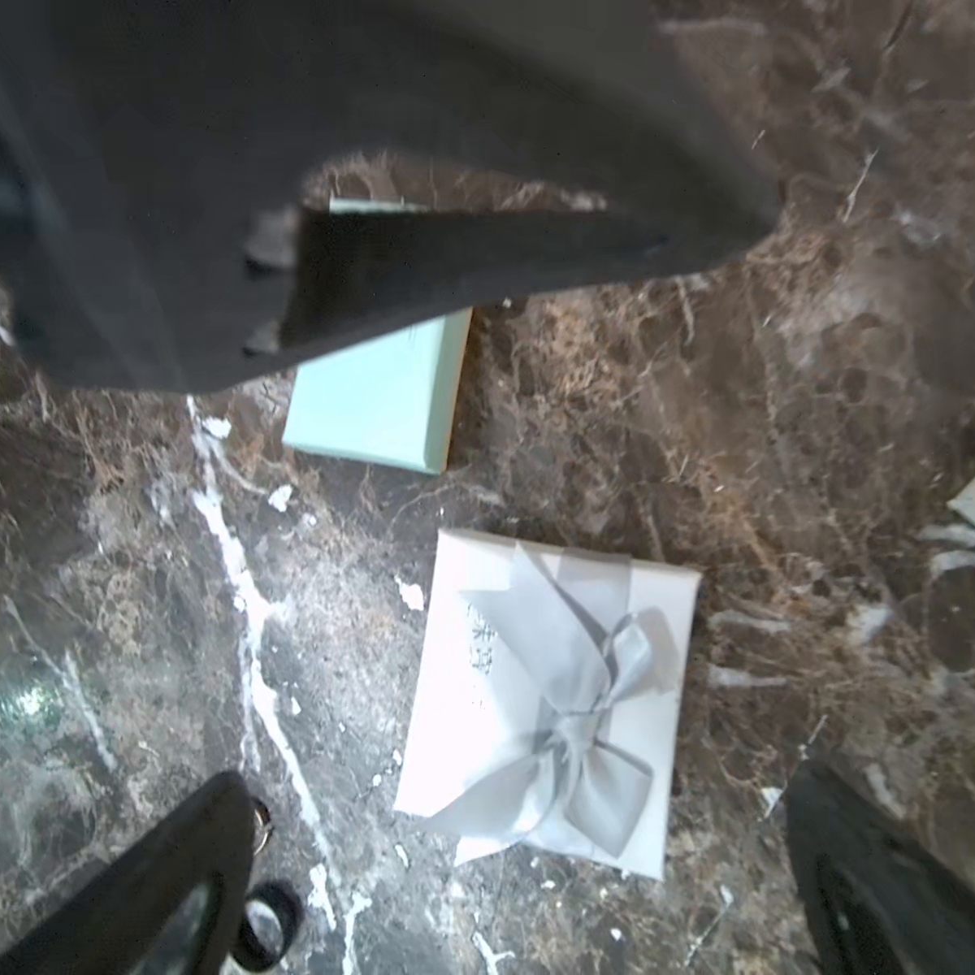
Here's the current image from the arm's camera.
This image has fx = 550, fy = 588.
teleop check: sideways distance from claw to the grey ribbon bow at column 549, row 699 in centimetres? 0.8 cm to the right to line up with the grey ribbon bow at column 549, row 699.
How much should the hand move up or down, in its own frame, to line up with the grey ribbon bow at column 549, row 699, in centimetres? The TCP, moving up or down in gripper coordinates to center on the grey ribbon bow at column 549, row 699, needs to go 2.3 cm down.
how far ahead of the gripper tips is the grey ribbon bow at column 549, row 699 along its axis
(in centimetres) Roughly 4.2 cm ahead of the tips.
